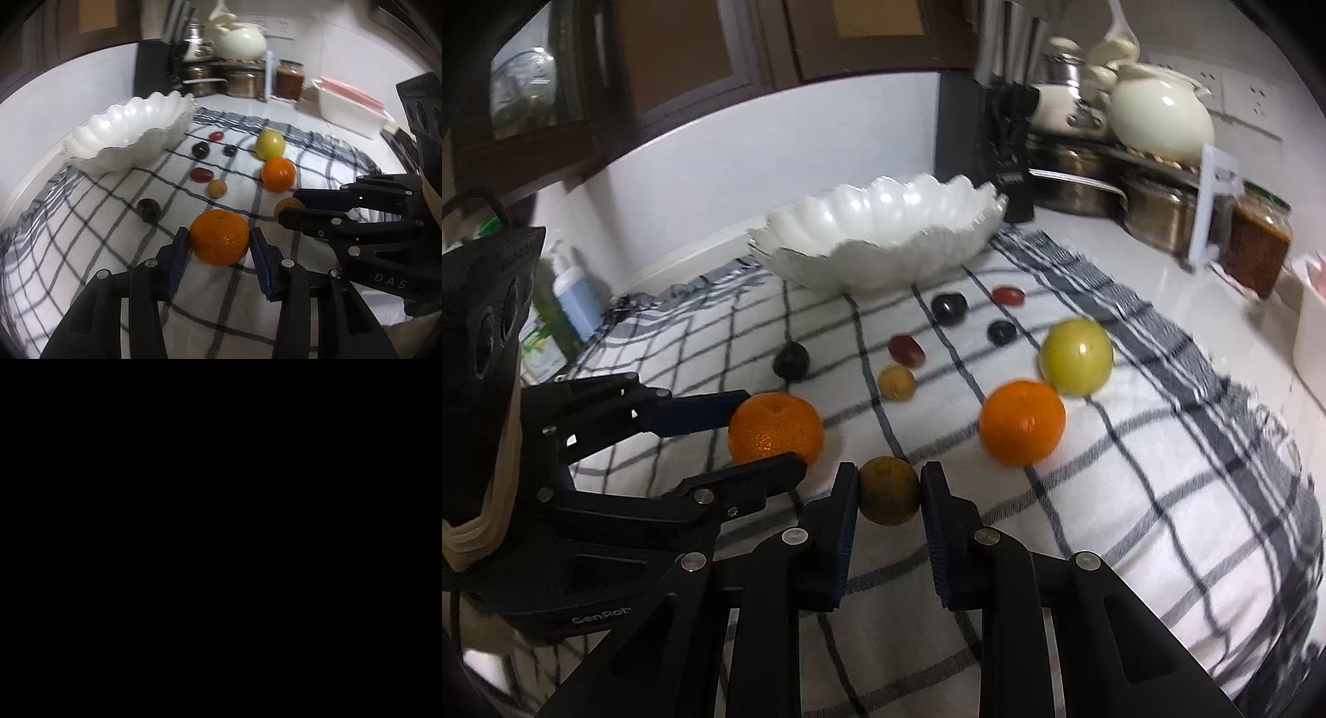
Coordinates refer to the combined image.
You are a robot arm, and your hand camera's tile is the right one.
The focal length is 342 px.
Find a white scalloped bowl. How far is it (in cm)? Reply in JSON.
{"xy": [884, 232], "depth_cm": 42.3}
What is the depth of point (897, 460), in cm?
12.2
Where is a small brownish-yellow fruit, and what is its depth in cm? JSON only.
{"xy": [887, 490], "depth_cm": 11.4}
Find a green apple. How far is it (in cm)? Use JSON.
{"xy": [1076, 357], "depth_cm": 17.2}
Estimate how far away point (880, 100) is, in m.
0.403
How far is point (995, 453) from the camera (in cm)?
16.1
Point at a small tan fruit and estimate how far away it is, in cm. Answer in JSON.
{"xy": [897, 383], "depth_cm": 20.4}
